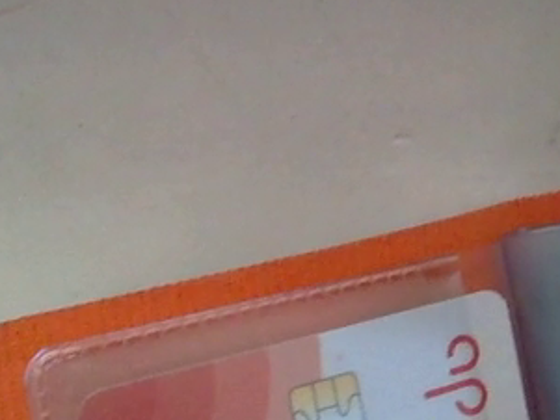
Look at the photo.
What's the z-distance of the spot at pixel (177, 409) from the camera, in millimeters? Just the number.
92
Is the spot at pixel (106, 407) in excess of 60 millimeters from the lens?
Yes.
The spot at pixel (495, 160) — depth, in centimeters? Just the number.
10.9
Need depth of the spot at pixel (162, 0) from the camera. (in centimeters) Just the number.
11.0
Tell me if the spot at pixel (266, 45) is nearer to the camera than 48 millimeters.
No.
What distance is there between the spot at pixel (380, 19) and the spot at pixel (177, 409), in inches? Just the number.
2.5
